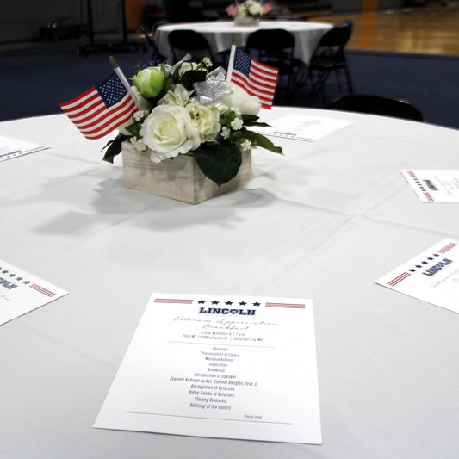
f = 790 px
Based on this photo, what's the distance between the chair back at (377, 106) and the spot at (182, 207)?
The distance is about 1.28 m.
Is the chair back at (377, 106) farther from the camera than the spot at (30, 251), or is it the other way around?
The more distant is the chair back at (377, 106).
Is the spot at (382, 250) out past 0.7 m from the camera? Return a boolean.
true
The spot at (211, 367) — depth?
That's 1.47 m.
